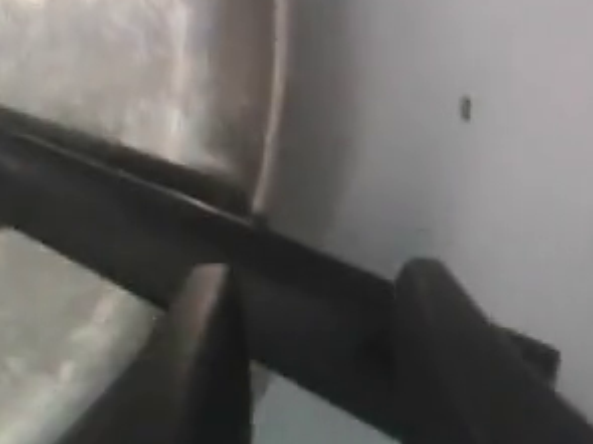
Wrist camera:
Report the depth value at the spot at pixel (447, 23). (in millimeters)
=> About 188 mm.
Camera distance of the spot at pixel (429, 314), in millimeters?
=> About 103 mm.
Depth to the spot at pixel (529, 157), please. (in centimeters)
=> About 18.4 cm.
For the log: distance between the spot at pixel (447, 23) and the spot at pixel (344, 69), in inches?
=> About 0.9 in.
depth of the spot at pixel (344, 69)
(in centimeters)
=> About 19.2 cm.
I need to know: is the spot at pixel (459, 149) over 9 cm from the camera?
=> Yes.
